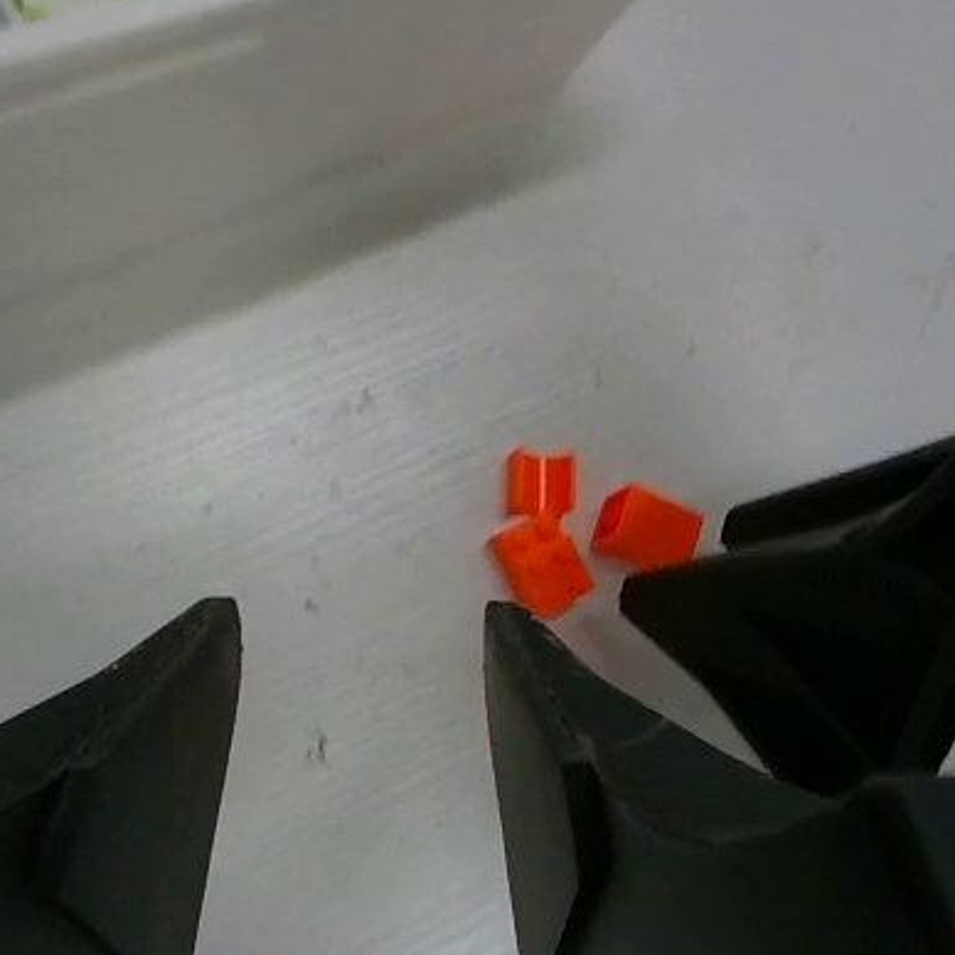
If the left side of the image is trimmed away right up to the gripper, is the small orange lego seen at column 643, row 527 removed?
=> no
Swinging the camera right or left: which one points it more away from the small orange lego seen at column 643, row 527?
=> left
